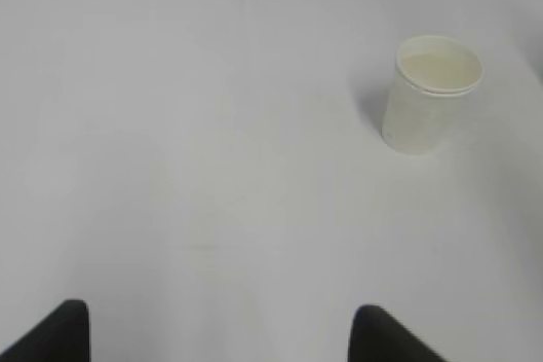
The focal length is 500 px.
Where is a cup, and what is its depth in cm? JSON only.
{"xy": [438, 70], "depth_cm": 41.8}
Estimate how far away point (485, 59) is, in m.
0.551
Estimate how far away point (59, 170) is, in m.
0.469
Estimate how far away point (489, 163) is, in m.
0.457
